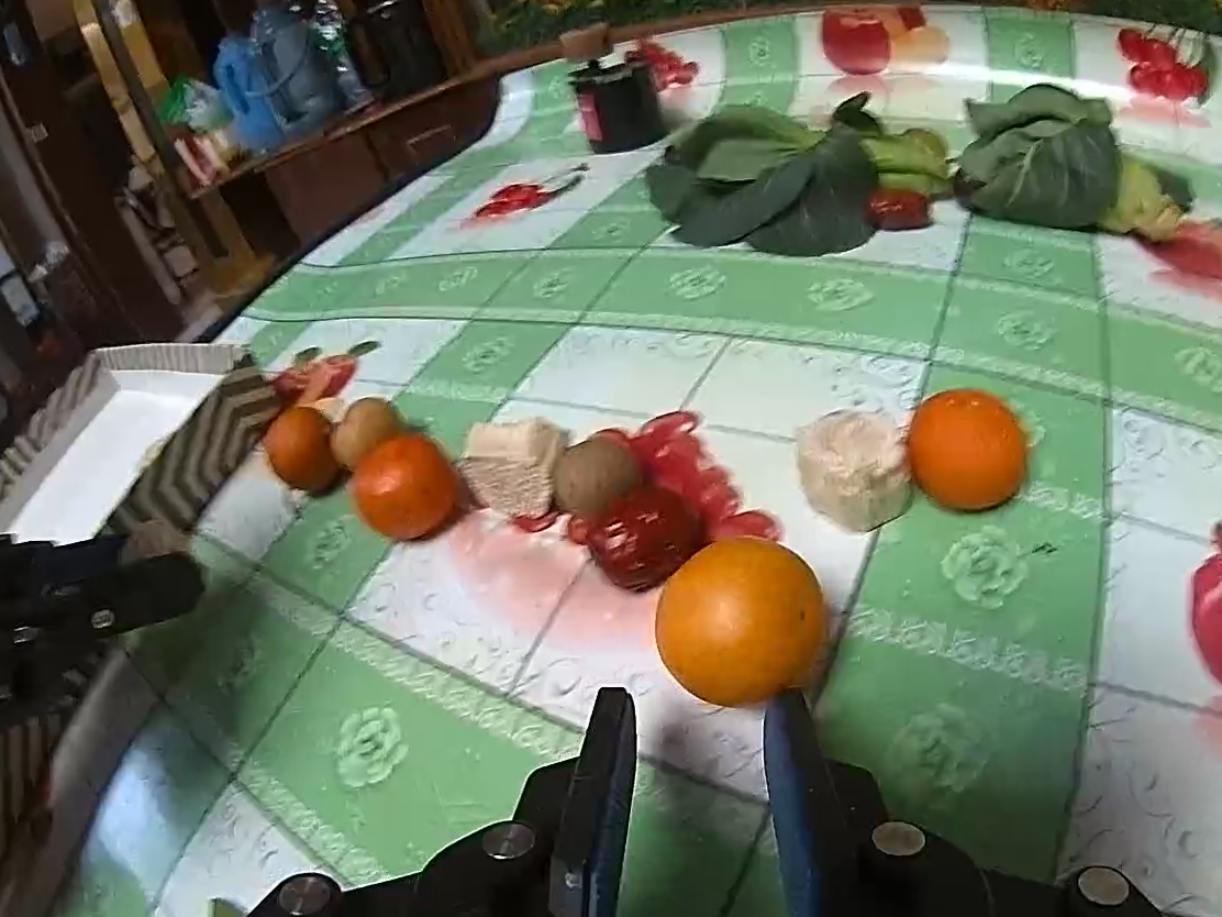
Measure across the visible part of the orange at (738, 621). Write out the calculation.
Physical size ≈ 3.4 cm
Edge pixels: (658, 654), (822, 588)
Size in pixels = √((822 - 658)² + (654 - 588)²) = 177 px
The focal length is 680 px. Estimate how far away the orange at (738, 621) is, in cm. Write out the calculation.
Depth = focal length × physical size / size in pixels = 680 × 3.4 / 177 = 13.1 cm
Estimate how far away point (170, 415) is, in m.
0.297
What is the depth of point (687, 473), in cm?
18.9
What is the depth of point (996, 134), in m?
0.252
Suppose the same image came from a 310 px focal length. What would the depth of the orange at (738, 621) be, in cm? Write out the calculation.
Depth = focal length × physical size / size in pixels = 310 × 3.4 / 177 = 6.0 cm
